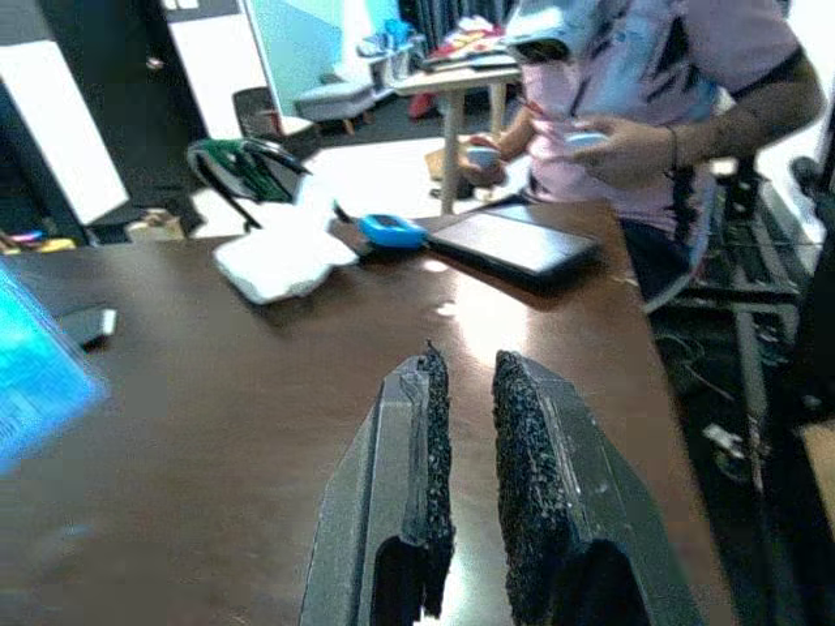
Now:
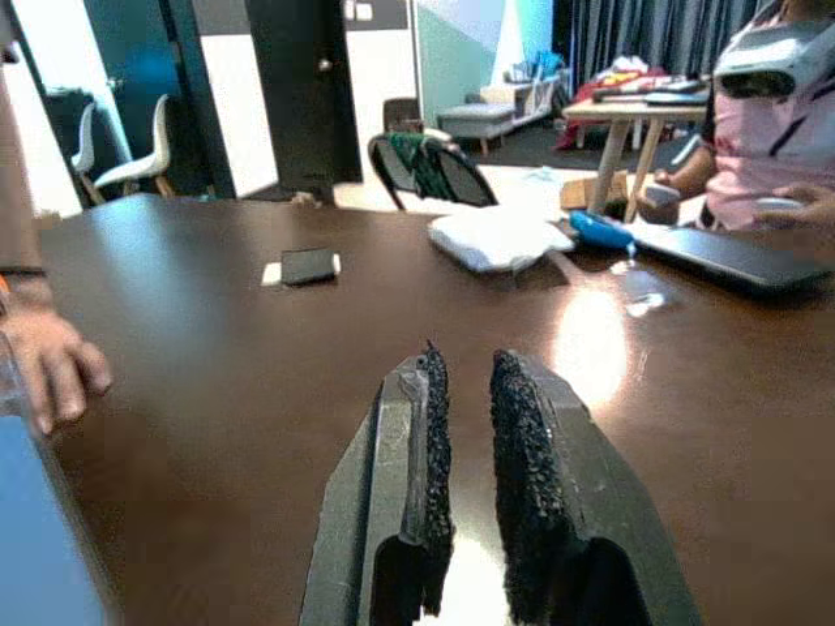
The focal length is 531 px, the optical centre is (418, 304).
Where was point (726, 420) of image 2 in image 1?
hidden
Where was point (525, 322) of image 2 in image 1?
[287, 365]
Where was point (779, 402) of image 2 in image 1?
hidden
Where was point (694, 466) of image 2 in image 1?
hidden
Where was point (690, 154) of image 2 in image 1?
[514, 119]
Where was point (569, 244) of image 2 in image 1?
[352, 257]
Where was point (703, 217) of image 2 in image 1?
[531, 181]
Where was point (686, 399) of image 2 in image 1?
hidden
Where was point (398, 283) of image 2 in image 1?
[166, 336]
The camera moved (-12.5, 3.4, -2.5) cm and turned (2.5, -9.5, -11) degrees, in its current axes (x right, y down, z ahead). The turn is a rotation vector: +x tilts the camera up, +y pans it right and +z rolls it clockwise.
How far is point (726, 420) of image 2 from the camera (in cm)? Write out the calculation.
Same point in image 1: hidden, so can't triangulate
Depth by eye ≈ 29.3 cm
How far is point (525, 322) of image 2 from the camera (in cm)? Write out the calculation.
Same point in image 1: (287, 365)
Lens distortion: small
Without the rotation = (287, 365) rotated by (-2.5, 9.5, 11) degrees = (365, 369)
Shift in x = 365 - 525 = -160 px
Pixels from centre = 365 - 418 = -53 px
Depth = (focal length * move right - pixels from centre * move ahead) / shift = (531 * (-12.5) - (-53) * (-2.5)) / (-160) = (-6637.5 - 132.5) / (-160) = -6770 / (-160) = 42.3 cm
